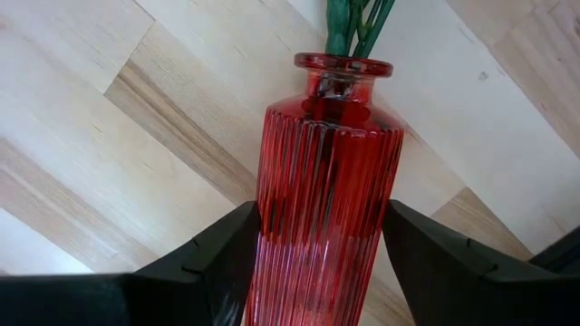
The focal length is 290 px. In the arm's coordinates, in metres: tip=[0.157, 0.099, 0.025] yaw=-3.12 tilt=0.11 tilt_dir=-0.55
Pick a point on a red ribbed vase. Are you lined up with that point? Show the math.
Red ribbed vase: pixel (319, 199)
Going straight down, the gripper lands at: (322, 213)
Offset right in the image ≈ -0.002 m
Offset up in the image ≈ 0.010 m
Image right, in the arm's axes = (cos(yaw), sin(yaw)) = (cos(-3.12), sin(-3.12)) = (-1.000, -0.022)
Image up, in the arm's axes = (-sin(yaw), cos(yaw)) = (0.022, -1.000)
Move = offset right × image right + offset up × image up = -0.002 × (-1.000, -0.022) + 0.010 × (0.022, -1.000) = (0.002, -0.010) m
Goal = tip + move = (0.157, 0.099) + (0.002, -0.010) = (0.159, 0.089) m
Distance to move = √(0.002² + (-0.010)²) = 0.010 m
Lined up (within 0.02 m)? 0.010 < 0.02, so yes
